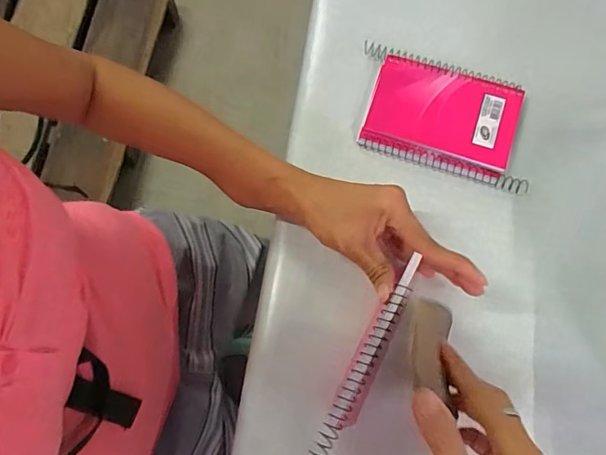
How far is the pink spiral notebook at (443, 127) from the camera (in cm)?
42.7
